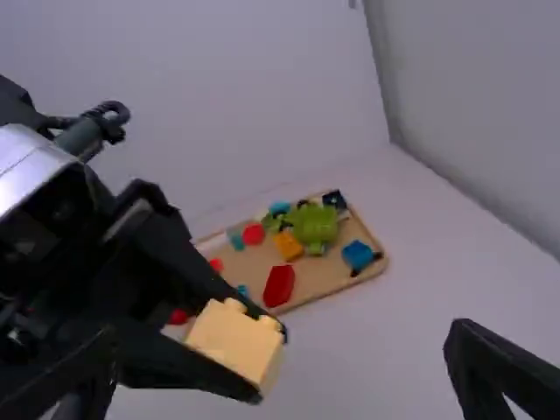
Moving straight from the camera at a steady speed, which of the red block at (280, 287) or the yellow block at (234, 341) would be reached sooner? The yellow block
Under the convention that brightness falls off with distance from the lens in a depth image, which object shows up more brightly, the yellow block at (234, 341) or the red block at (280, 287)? The yellow block
